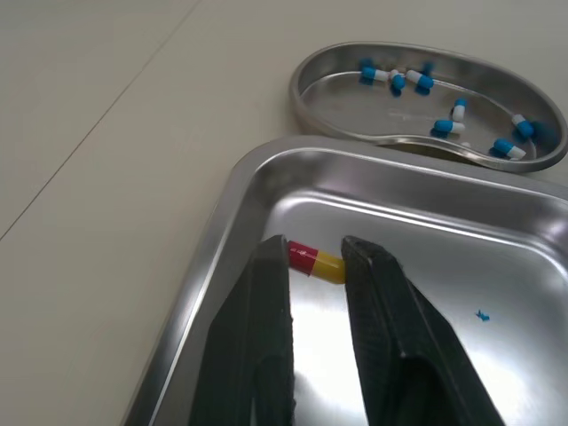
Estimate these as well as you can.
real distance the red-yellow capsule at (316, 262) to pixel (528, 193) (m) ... 0.119
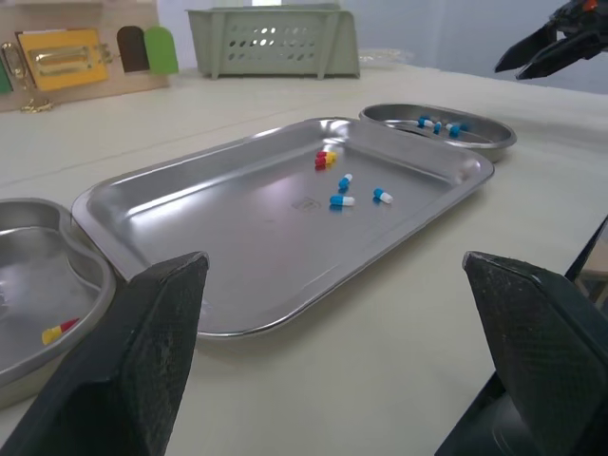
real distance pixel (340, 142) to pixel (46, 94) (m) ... 0.457
